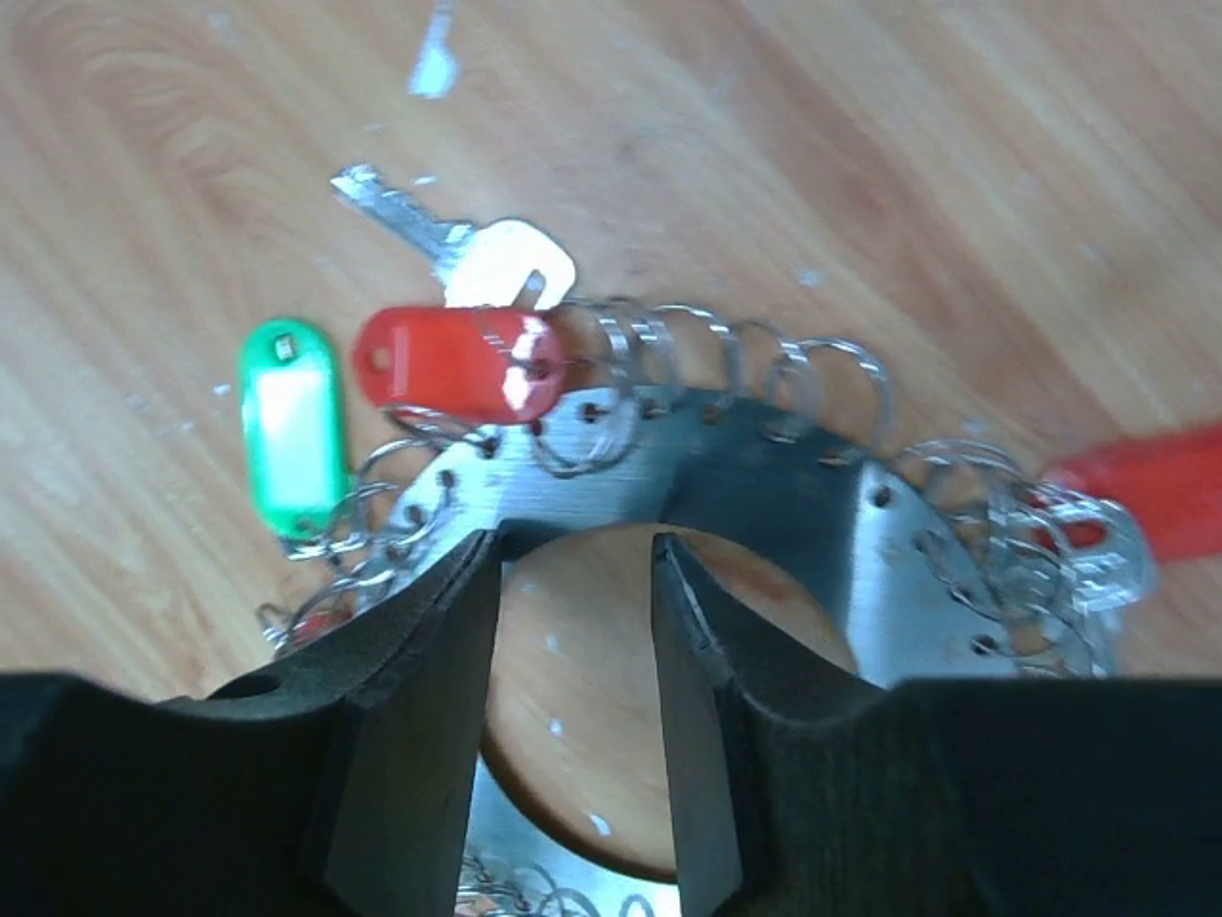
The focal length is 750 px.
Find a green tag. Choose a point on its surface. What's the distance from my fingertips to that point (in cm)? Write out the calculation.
Where the fingertips would meet: pixel (572, 552), depth: about 14.9 cm
Green tag: pixel (287, 363), depth: about 16.2 cm
Forward = object depth - fingertip depth = 16.2 - 14.9 = 1.3 cm
Right of the fingertips: about -6.3 cm
Down from the fingertips: about -3.9 cm
Total distance = sqrt(forward^2 + right^2 + down^2) = sqrt(1.3^2 + (-6.3)^2 + (-3.9)^2) = 7.5 cm
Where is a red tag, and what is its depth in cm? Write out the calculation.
Pixel: (468, 363)
Edge pixels: (458, 308), (458, 417)
Size in pixels = 417 - 308 = 109 px
Physical size: about 2.2 cm
Depth = focal length * physical size / size in pixels = 750 * 2.2 / 109 = 15.1 cm
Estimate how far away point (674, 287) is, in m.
0.139
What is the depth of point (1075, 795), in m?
0.030
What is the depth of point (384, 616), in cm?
9.8
